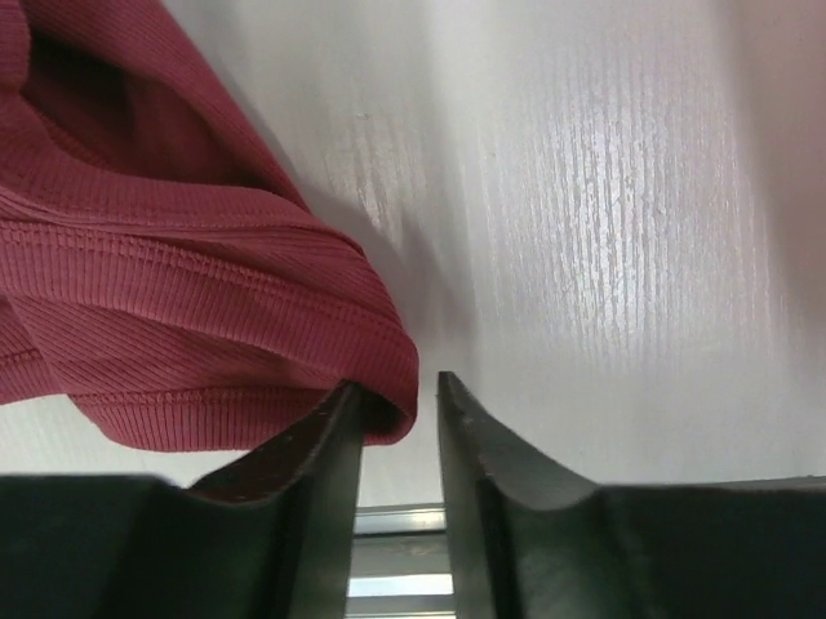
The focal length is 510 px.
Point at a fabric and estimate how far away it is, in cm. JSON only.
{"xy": [178, 295], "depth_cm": 12.7}
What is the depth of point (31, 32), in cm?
13.4
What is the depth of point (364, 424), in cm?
14.4
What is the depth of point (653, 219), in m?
0.143
